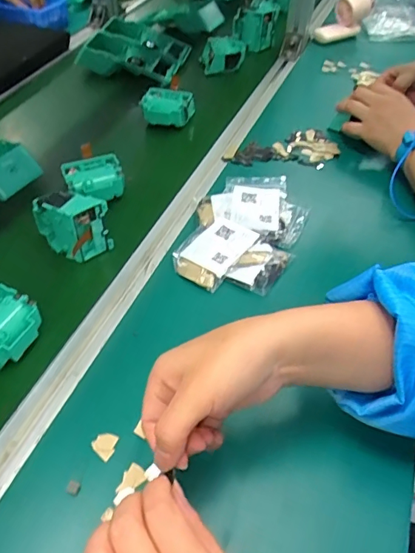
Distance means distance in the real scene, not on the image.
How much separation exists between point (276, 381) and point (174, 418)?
77 millimetres

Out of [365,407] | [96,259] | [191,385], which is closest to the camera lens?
[191,385]

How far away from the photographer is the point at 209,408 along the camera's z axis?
298mm

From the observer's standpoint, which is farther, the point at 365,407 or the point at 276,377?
the point at 365,407

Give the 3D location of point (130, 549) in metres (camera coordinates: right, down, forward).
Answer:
(-0.040, 0.141, 0.238)

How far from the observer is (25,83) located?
86.1cm

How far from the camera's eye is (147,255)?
548 mm

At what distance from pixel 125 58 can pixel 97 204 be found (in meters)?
0.492

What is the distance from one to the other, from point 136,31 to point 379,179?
557 millimetres

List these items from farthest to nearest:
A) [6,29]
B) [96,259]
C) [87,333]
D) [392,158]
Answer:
[6,29]
[392,158]
[96,259]
[87,333]

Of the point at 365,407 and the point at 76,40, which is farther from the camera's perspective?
the point at 76,40

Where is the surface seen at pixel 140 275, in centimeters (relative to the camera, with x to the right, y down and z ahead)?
(-7.7, -0.1, 53.2)

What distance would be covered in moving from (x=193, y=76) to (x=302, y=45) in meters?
0.223

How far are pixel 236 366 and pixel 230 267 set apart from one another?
0.244m

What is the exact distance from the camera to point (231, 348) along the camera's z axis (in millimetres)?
305

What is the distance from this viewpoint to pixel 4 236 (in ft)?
1.932

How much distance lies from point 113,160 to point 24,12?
582mm

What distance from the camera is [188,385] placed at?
0.990ft

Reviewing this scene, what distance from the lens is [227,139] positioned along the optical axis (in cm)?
71.8

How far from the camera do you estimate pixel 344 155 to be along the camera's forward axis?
0.706m

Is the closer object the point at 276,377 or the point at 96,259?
the point at 276,377

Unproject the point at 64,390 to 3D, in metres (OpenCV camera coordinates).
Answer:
(-0.134, 0.107, 0.430)

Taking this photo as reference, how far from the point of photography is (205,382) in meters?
0.299
